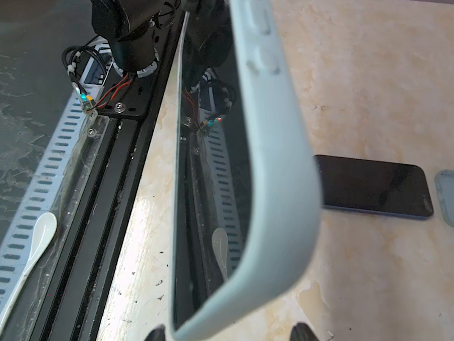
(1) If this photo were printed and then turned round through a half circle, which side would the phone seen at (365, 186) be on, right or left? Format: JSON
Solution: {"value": "left"}
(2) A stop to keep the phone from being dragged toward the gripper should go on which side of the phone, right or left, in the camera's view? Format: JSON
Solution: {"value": "left"}
